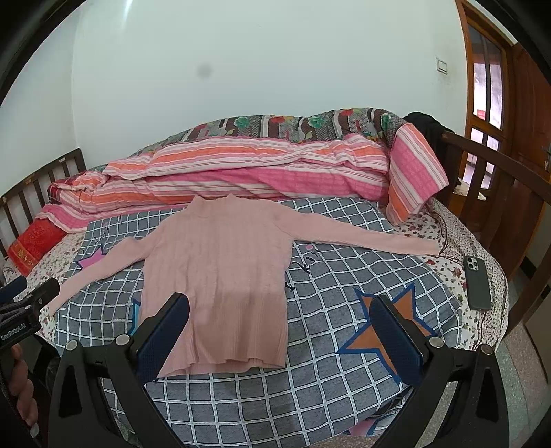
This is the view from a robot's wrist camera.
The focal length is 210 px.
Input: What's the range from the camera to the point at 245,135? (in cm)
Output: 69.2cm
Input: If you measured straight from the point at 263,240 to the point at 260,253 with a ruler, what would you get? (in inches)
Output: 2.1in
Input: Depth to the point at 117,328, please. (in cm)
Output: 30.1cm
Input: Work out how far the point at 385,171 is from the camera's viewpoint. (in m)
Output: 0.602m
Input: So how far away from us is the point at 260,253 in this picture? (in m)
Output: 0.461m
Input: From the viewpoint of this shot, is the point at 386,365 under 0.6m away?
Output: Yep
